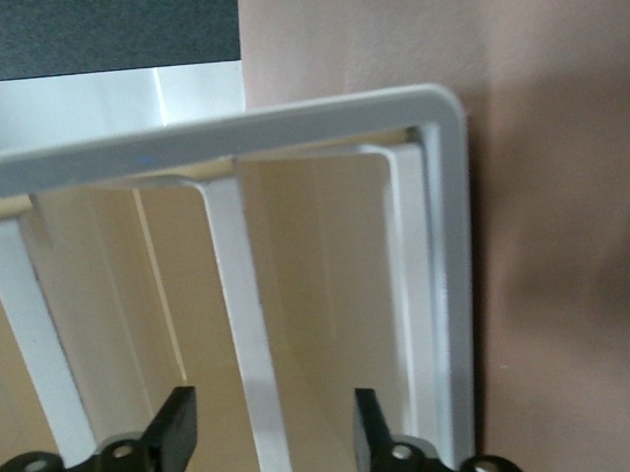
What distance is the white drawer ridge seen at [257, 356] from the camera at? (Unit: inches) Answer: roughly 6.4 inches
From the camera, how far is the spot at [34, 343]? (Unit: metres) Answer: roughly 0.138 metres
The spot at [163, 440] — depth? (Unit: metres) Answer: roughly 0.123 metres
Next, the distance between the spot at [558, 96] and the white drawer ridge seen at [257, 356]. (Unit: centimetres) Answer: roughly 12.9 centimetres
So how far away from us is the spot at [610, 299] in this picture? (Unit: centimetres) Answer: roughly 12.7 centimetres
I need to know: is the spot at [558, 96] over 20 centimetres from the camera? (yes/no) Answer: no
